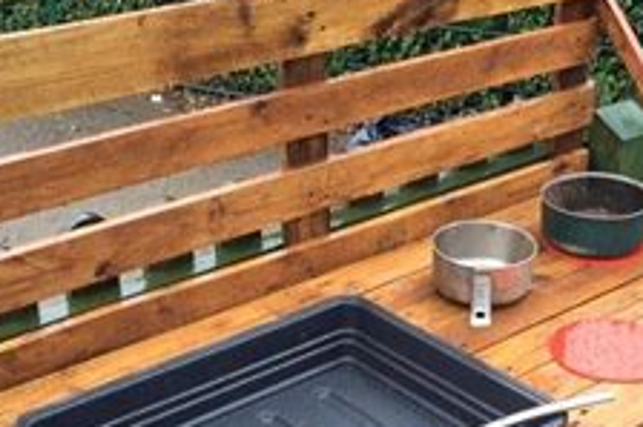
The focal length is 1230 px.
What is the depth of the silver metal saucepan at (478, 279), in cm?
244.7
